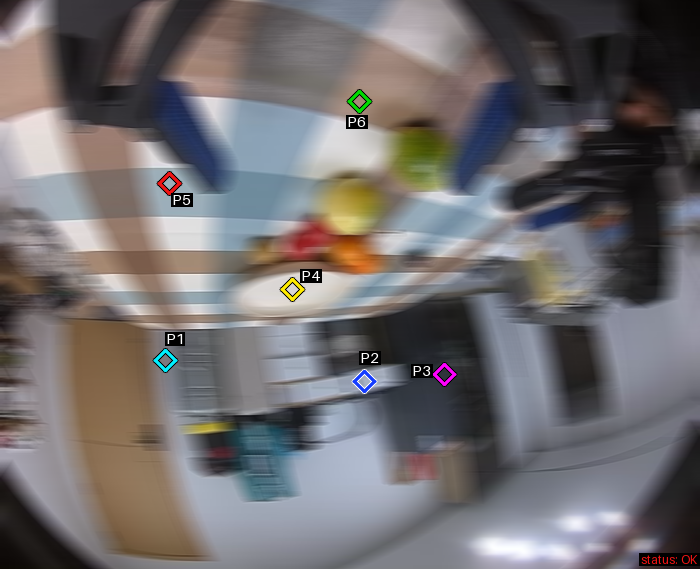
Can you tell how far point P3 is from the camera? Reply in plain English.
About 2.334 m.
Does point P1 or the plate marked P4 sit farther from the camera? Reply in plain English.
It would be point P1.
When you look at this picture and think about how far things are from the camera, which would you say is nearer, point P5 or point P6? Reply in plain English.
Point P6 is nearer.
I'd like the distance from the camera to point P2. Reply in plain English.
Close to 1.999 m.
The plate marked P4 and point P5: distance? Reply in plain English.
About 0.311 m, straight-line.
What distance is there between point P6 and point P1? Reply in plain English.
I get 2.401 m.
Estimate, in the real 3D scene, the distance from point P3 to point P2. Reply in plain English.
roughly 0.908 m
